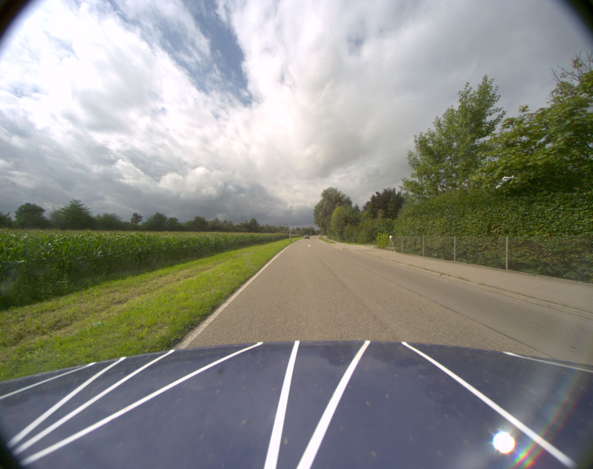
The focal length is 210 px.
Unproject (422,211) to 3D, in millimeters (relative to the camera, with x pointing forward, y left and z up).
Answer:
(12435, -7451, 1477)

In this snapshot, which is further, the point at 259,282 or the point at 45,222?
the point at 45,222

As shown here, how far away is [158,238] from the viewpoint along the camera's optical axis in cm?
1297

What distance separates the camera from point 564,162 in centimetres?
570

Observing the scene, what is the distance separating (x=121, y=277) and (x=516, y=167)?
1589 cm

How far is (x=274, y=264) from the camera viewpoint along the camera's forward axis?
11990mm

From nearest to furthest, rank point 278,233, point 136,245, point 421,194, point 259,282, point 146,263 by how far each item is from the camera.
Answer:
point 259,282 < point 136,245 < point 146,263 < point 421,194 < point 278,233

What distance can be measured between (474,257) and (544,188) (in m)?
3.72

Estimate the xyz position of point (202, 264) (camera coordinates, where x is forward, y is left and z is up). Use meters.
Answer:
(12.90, 5.89, -1.72)

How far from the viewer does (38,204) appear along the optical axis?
218 ft

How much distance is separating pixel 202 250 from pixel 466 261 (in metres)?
18.5

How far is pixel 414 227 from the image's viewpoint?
13490 mm

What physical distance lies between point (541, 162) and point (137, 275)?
1548 cm

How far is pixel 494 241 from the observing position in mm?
8147

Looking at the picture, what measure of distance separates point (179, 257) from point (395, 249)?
53.9ft

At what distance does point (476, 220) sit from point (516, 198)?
169cm

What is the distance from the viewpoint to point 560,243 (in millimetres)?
6111

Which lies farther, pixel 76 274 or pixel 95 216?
pixel 95 216

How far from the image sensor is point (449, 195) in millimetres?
11071

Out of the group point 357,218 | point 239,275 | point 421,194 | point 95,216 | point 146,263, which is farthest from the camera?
point 95,216

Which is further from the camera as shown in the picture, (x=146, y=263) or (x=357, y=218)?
(x=357, y=218)

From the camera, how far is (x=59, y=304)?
5.97 metres

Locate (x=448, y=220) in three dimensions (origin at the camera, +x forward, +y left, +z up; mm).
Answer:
(10512, -7595, 838)
